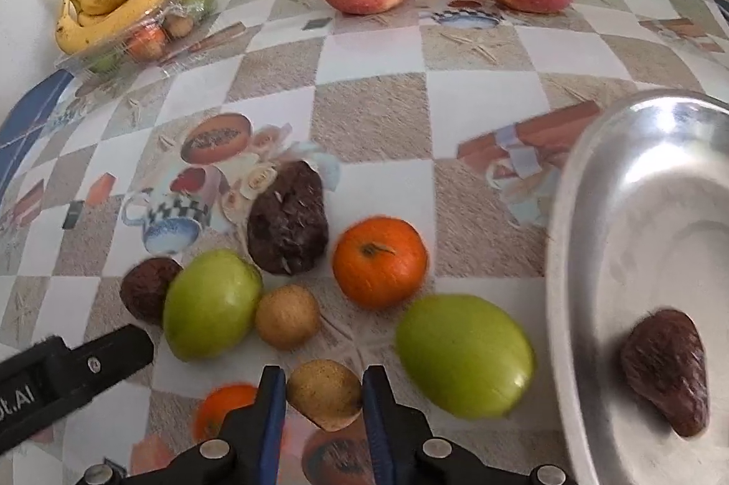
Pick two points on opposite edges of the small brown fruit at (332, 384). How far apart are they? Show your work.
Actual size ≈ 2.3 cm
Endpoints: (305, 417), (348, 367)
Size in the image = √((348 - 305)² + (417 - 367)²) = 66 px
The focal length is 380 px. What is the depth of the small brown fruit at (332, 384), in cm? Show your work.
Distance from the camera = focal length × actual size / size in the image = 380 × 2.3 / 66 = 13.2 cm
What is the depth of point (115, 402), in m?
0.18
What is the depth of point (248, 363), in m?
0.17
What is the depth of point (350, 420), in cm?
12.7
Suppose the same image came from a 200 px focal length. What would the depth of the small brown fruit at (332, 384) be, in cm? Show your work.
Distance from the camera = focal length × actual size / size in the image = 200 × 2.3 / 66 = 7.0 cm
